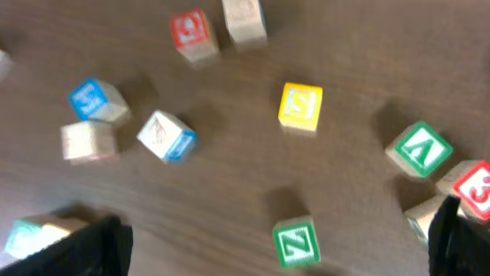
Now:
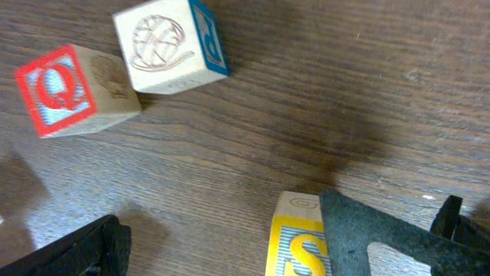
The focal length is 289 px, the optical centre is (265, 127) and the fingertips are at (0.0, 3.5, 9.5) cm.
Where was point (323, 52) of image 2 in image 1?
[313, 26]
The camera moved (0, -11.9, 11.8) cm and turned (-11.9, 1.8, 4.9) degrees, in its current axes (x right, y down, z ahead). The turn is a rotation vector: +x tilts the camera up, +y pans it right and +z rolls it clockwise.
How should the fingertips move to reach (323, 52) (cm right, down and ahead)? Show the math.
In image 1: (313, 26)
Lens distortion: small
Corrected for the turn = (313, 26) rotated by (11.9, -1.8, -4.9) degrees = (296, -51)
Shift in y = -51 − 52 = -103 px
Pixels from centre = -51 − 127 = -178 px
Depth = (focal length × move down − pixels from centre × move ahead) / shift = (289 × (-11.9) − (-178) × 11.8) / (-103) = (-3439.1 − (-2100.4)) / (-103) = -1338.7 / (-103) = 13.0 cm
Right of the camera = (x − centre x) × depth / focal length = (323 − 265) × 13.0 / 289 = 2.6 cm
Down from the camera = (y − centre y) × depth / focal length = (52 − 127) × 13.0 / 289 = -3.4 cm
Offset = (right, down, depth) − fingertips = (2.6, -3.4, 13.0) − (0.0, 3.5, 9.5) = (2.6, -6.9, 3.5) cm
Between the fingers? no
